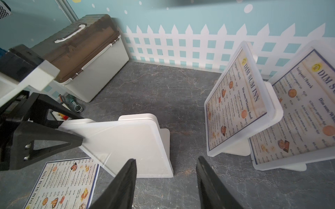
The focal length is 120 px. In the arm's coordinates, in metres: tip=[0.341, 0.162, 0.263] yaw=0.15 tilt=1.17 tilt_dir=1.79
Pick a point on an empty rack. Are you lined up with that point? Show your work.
Empty rack: at (126, 143)
Where the gripper would land if it went straight down: (183, 195)
Offset right in the image ≈ -0.083 m
Offset up in the image ≈ 0.057 m
Image right, in the arm's axes = (cos(yaw), sin(yaw)) = (cos(0.15), sin(0.15)) = (0.989, 0.149)
Image up, in the arm's axes = (-sin(yaw), cos(yaw)) = (-0.149, 0.989)
Move = offset right · image right + offset up · image up = -0.083 · (0.989, 0.149) + 0.057 · (-0.149, 0.989) = (-0.091, 0.044) m
Goal = tip + move = (0.341, 0.162) + (-0.091, 0.044) = (0.250, 0.206) m
Length of the move = √((-0.091)² + 0.044²) = 0.101 m
Lined up (within 0.02 m)? 0.101 ≥ 0.02, so no
